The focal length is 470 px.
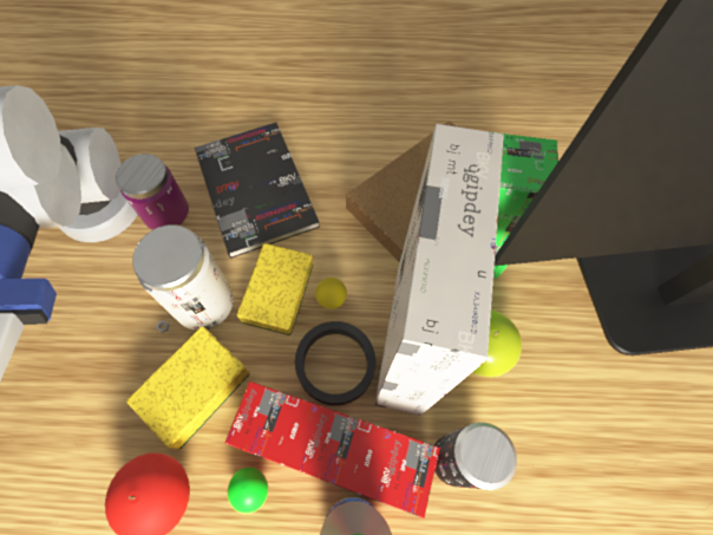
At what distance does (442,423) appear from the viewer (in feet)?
1.824

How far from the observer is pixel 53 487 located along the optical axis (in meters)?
0.516

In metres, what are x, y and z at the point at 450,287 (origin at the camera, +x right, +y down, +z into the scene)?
(0.061, 0.013, 0.313)

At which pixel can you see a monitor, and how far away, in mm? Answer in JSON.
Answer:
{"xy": [692, 155], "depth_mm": 342}

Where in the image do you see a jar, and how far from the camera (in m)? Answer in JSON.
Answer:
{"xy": [151, 190], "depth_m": 0.560}

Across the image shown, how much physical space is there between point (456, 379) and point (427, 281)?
9.2 cm

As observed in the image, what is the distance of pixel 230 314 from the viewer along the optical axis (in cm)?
60.0

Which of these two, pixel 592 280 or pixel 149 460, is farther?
pixel 592 280

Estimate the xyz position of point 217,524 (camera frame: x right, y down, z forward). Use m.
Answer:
(-0.148, 0.274, 0.507)

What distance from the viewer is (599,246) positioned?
1.560ft

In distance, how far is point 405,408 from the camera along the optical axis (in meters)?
0.530

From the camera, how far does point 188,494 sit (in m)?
0.485

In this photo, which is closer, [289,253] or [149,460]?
[149,460]

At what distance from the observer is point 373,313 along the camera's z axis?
606 mm

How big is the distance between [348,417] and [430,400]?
8.6 centimetres

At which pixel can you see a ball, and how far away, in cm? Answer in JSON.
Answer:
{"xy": [331, 293], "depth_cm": 57.5}

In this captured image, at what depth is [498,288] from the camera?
2.049 feet

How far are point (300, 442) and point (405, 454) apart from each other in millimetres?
104

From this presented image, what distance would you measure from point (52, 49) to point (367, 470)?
86.0 centimetres
